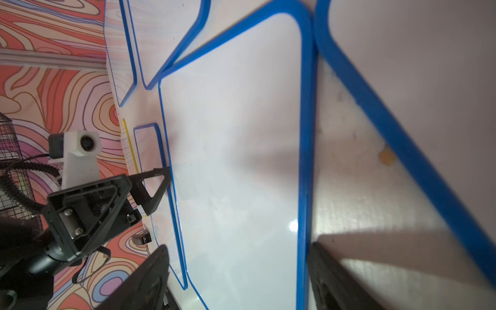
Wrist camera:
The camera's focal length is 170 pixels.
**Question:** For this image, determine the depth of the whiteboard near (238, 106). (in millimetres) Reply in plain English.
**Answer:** 124 millimetres.

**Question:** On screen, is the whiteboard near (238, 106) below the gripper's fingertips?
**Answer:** No.

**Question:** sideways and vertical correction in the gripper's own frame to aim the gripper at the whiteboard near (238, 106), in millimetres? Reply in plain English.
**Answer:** It's 2 millimetres left and 62 millimetres up in the gripper's frame.

